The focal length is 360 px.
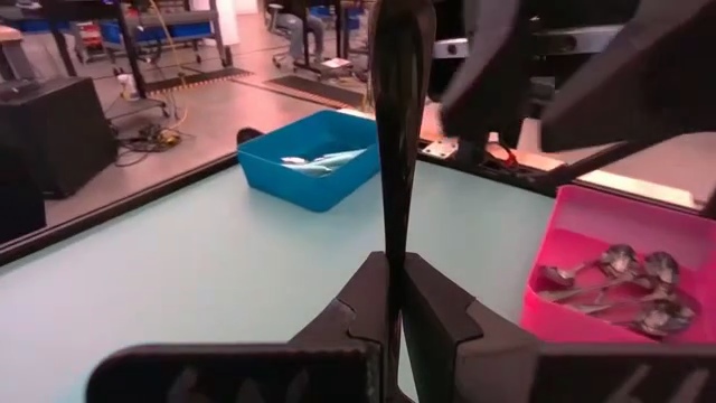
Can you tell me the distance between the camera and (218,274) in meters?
0.437

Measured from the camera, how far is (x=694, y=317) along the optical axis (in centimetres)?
38.6

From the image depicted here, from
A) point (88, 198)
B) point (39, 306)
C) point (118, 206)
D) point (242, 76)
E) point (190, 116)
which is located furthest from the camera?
point (242, 76)

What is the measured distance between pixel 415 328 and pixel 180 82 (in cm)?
446.2

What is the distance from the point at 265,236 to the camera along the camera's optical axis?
0.500 meters

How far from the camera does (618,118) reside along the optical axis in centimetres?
10.0

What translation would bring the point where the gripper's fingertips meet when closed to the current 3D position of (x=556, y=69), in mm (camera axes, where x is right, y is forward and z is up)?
(73, 43, 77)

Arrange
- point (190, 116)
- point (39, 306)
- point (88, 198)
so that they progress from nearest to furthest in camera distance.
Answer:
point (39, 306), point (88, 198), point (190, 116)

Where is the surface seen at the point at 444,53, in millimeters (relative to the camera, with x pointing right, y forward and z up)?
(42, 180, 76)

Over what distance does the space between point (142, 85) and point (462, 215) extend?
362.3 cm

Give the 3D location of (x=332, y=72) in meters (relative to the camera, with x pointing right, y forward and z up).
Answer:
(-0.335, 4.275, 1.569)

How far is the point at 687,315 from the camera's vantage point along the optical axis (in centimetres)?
38.2

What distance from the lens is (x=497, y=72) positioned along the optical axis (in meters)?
0.139

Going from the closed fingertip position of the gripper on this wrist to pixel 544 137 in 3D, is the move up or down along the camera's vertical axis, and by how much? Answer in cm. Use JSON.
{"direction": "up", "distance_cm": 3.7}

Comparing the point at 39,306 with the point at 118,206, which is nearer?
the point at 39,306

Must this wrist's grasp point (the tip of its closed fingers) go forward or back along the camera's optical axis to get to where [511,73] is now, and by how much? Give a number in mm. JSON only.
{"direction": "forward", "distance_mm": 37}

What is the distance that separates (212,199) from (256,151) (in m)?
0.113

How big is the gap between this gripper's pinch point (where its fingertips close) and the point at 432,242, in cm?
40.0

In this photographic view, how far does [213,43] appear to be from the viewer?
4.655 metres

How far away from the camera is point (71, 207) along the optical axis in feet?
6.841

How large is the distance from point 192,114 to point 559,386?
3763mm

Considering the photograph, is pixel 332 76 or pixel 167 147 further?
pixel 332 76

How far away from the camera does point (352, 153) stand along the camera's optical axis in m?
0.658

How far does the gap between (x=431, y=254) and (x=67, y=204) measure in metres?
2.441

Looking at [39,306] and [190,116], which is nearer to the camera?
[39,306]

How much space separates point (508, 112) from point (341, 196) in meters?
0.437

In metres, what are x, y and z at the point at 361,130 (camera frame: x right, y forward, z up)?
(0.001, 0.726, 0.149)
